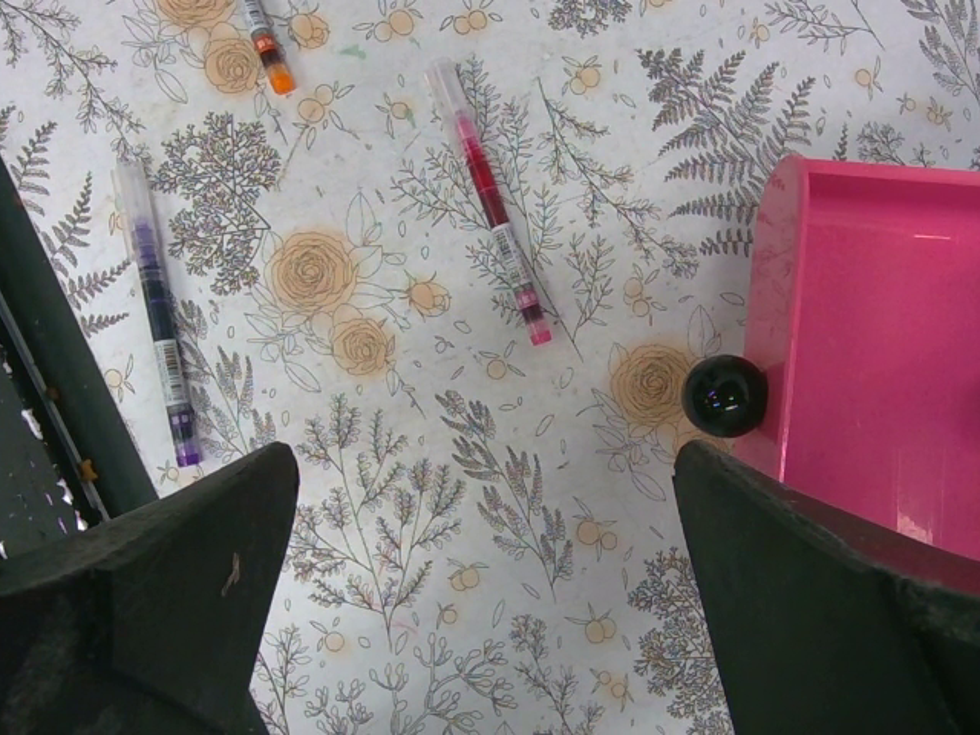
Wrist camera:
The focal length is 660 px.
Query: How much distance separates the camera from the pink-capped marker located at 452,106? Roughly is fine.
Result: Seen from the camera, the pink-capped marker located at 452,106 lies at a depth of 0.31 meters.
Query: In which lateral direction, left or right, does the pink-capped marker located at 452,106 sit relative to the gripper?
Result: Aligning the TCP with the pink-capped marker located at 452,106 requires a shift to the left.
